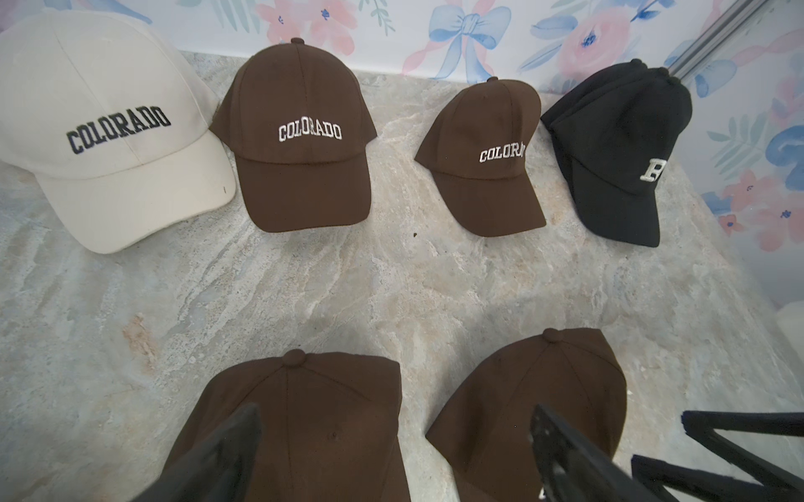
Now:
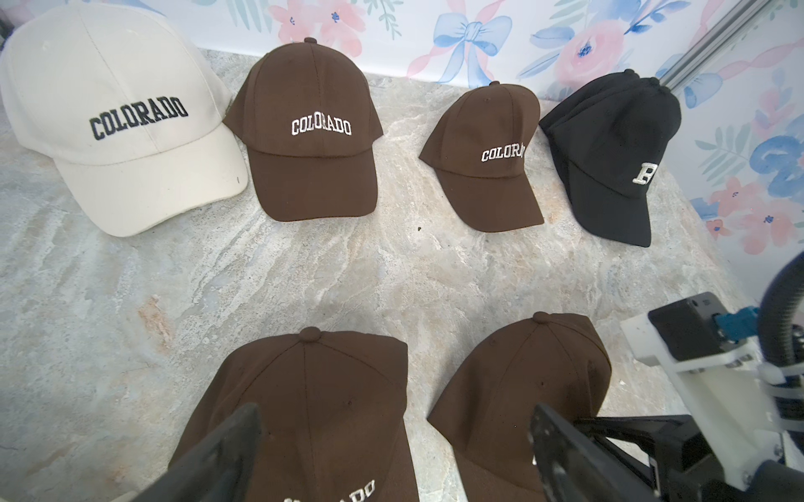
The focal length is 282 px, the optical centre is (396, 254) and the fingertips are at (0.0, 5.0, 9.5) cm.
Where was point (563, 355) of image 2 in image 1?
[574, 379]
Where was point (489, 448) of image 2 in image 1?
[490, 472]
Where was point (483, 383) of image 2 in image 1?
[486, 403]
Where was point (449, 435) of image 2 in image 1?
[448, 454]
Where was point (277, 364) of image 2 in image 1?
[259, 391]
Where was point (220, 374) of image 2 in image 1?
[205, 398]
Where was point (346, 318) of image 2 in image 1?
[338, 332]
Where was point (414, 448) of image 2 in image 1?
[409, 468]
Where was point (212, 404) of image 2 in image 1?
[195, 430]
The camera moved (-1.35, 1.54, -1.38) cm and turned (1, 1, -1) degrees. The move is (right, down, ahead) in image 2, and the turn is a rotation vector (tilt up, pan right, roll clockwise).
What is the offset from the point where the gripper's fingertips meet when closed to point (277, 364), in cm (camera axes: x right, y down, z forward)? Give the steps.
Match in image 1: (259, 391)
Lens distortion: small
With the camera's turn undone = (259, 391) rotated by (-1, -1, 1) degrees = (249, 396)
Parallax in y = 396 - 364 = 32 px
Pixels from centre = 396 - 254 = 142 px
Depth = (focal length * move down - pixels from centre * move ahead) / parallax = (282 * 1.54 - 142 * (-1.38)) / 32 = (434.28 - (-195.96)) / 32 = 630.24 / 32 = 19.7 cm
Right of the camera: about -8.3 cm
Down from the camera: about 7.2 cm
From the fingertips = (right, down, depth) - fingertips = (-8.3, 7.2, 19.7) - (0.0, 5.0, 9.5) = (-8.3, 2.2, 10.2) cm
Would the fingertips close on that exact spot? no
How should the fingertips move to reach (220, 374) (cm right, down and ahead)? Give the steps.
Match in image 1: (205, 398)
Lens distortion: small
With the camera's turn undone = (205, 398) rotated by (-1, -1, 1) degrees = (193, 403)
Parallax in y = 403 - 374 = 29 px
Pixels from centre = 403 - 254 = 149 px
Depth = (focal length * move down - pixels from centre * move ahead) / parallax = (282 * 1.54 - 149 * (-1.38)) / 29 = (434.28 - (-205.62)) / 29 = 639.9 / 29 = 22.1 cm
Right of the camera: about -13.8 cm
Down from the camera: about 8.8 cm
From the fingertips = (right, down, depth) - fingertips = (-13.8, 8.8, 22.1) - (0.0, 5.0, 9.5) = (-13.8, 3.8, 12.6) cm
Would the fingertips close on that exact spot? no
